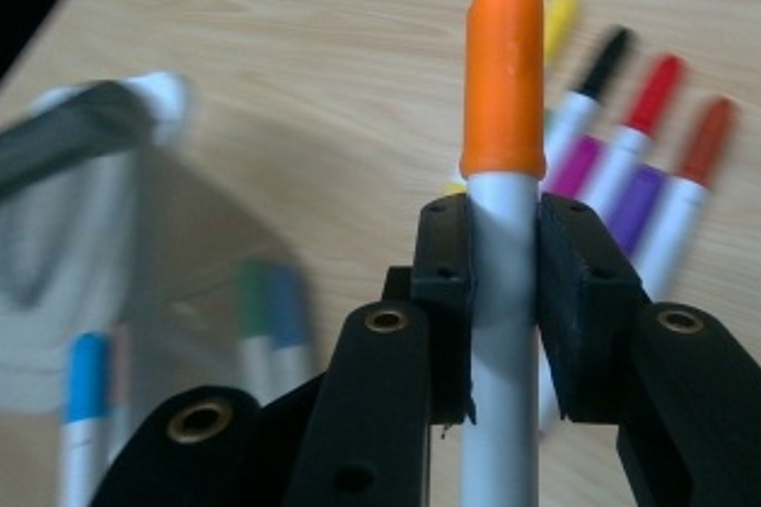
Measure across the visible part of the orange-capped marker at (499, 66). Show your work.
Physical size ~ 1.5 cm
Edge pixels: (467, 66), (542, 66)
Size in the image = 542 - 467 = 75 px
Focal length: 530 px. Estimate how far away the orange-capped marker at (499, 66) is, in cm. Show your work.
Distance = focal length * physical size / size in the image = 530 * 1.5 / 75 = 10.6 cm
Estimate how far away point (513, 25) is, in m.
0.102
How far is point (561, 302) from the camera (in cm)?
8.5
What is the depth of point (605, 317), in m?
0.077
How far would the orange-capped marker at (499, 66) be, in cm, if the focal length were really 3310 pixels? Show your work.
Distance = focal length * physical size / size in the image = 3310 * 1.5 / 75 = 66.2 cm
